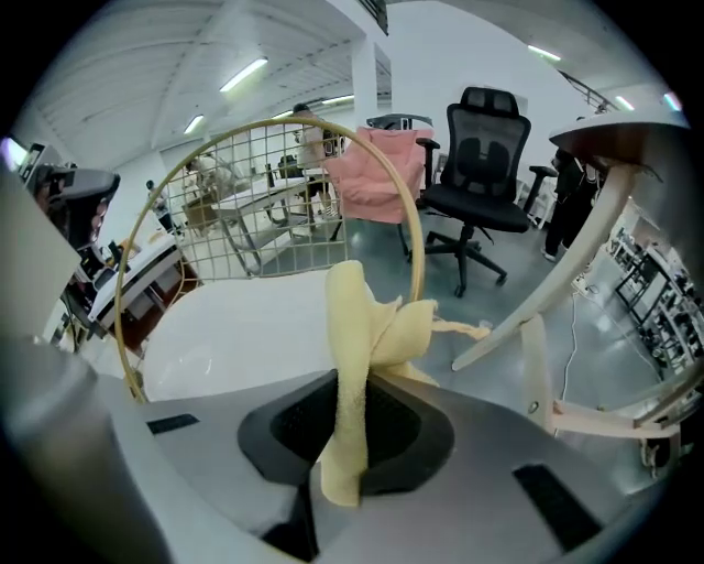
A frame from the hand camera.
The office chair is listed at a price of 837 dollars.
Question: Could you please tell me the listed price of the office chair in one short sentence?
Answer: The office chair is listed at 837 dollars.

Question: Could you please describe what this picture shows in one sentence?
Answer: A gripper holds a pale yellow cloth near a white chair with a round gold wire-grid back, with a pink chair, a black office chair, tables and people in the room behind it.

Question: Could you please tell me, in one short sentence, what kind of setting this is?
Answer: It is a large indoor workspace with a grey floor, white walls and ceiling lights.

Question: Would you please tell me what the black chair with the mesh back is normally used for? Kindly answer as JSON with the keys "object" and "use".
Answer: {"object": "black mesh-back office chair", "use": "sitting, usually at a desk while working"}

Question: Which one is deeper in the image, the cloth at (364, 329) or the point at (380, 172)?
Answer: point at (380, 172)

